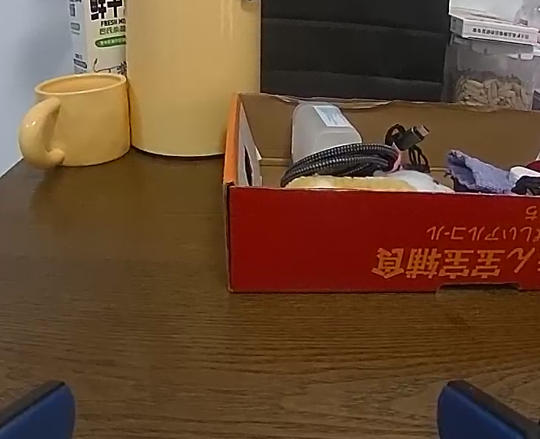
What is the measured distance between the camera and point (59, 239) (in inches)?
16.09

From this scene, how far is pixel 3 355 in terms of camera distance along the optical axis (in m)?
0.28

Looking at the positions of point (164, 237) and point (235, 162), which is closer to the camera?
point (235, 162)

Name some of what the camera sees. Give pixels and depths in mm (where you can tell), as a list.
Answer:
- purple cloth (479,174): 391 mm
- white bottle (322,125): 456 mm
- coiled braided cable (341,163)
- red cardboard box (444,255): 336 mm

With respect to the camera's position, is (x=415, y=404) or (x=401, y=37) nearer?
(x=415, y=404)

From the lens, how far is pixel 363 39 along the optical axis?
2.130 feet

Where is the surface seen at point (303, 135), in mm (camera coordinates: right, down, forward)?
(28, -70, 476)

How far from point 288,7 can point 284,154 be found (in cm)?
21.5

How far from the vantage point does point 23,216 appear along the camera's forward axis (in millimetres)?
444

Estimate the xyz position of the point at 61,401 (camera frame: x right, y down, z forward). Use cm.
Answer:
(-5.0, 4.3, 12.5)

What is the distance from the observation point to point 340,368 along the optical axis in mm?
286

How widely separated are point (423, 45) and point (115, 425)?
1.843 ft

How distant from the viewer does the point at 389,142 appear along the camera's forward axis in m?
0.41

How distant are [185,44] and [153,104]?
0.07 metres

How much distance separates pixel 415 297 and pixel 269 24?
425 mm

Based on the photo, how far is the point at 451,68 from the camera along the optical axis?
668 mm

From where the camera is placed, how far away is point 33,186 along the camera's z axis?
501 mm

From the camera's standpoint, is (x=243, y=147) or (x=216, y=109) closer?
(x=243, y=147)
